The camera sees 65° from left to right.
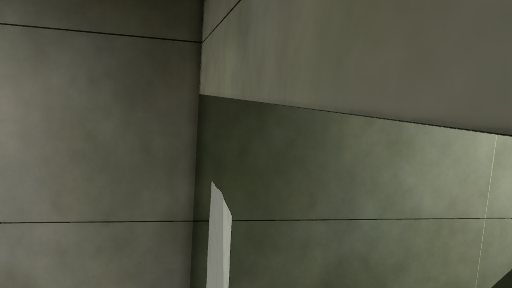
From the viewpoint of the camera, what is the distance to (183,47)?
129.5 centimetres

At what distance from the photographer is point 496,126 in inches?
6.01

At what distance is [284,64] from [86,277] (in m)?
1.196

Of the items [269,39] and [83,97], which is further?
[83,97]

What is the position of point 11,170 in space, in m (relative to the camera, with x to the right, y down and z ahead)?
(-0.747, 0.081, 1.228)

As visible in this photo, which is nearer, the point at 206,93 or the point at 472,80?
the point at 472,80

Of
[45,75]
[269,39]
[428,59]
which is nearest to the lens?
[428,59]

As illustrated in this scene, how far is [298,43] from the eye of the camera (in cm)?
37.9

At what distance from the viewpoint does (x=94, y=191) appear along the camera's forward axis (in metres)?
1.291

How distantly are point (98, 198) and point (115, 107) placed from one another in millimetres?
299

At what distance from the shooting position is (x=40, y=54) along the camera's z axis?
120.4 centimetres

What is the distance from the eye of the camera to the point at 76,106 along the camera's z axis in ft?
4.087

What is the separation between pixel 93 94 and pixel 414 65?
1207 mm

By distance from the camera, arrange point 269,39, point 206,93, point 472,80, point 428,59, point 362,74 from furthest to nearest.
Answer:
point 206,93
point 269,39
point 362,74
point 428,59
point 472,80

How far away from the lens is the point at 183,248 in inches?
54.45

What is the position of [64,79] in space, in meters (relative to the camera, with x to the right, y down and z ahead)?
(-0.585, -0.197, 1.228)

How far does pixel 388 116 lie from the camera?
225mm

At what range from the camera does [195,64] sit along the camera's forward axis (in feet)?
4.300

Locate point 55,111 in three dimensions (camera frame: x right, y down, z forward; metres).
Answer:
(-0.616, -0.100, 1.234)

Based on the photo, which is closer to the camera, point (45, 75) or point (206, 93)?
point (206, 93)

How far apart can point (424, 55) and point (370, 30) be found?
0.060 m

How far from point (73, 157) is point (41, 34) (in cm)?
38.0

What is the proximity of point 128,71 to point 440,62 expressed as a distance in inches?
47.32
